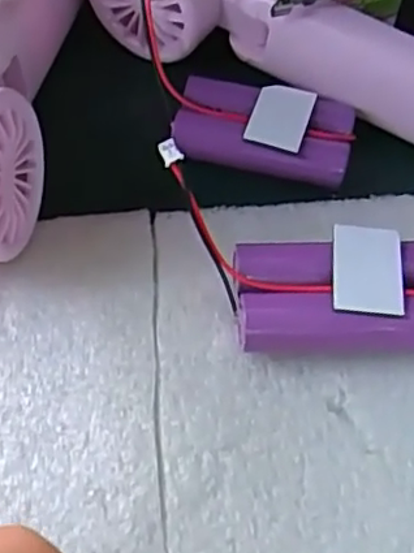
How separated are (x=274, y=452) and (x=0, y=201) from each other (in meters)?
0.111

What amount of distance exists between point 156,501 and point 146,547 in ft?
0.040

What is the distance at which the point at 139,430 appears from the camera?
0.752 feet

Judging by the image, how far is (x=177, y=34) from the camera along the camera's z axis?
302 mm

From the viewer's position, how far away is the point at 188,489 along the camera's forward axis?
223 mm

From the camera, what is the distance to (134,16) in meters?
0.309

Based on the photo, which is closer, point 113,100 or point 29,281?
point 29,281

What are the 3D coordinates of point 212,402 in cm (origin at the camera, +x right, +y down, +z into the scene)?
(0.2, 3.8, 23.6)

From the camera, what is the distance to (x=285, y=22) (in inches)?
11.14

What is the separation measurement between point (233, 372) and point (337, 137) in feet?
0.337

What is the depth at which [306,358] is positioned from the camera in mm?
245

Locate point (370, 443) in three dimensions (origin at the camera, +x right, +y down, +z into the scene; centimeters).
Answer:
(4.8, 4.9, 23.4)

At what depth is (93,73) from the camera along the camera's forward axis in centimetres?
38.0

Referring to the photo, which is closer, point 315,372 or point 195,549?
point 195,549

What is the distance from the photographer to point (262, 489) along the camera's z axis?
225 millimetres

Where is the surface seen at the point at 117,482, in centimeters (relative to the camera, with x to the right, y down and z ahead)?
(-2.6, 5.8, 22.2)

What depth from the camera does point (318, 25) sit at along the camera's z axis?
28.1cm

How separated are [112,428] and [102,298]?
0.144 ft

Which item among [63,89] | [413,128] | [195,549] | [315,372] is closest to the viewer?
[195,549]

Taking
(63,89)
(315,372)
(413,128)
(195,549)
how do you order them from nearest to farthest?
(195,549) → (315,372) → (413,128) → (63,89)

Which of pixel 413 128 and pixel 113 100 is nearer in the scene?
pixel 413 128

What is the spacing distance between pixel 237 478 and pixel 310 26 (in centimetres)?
16.3

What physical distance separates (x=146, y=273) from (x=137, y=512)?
3.05 inches
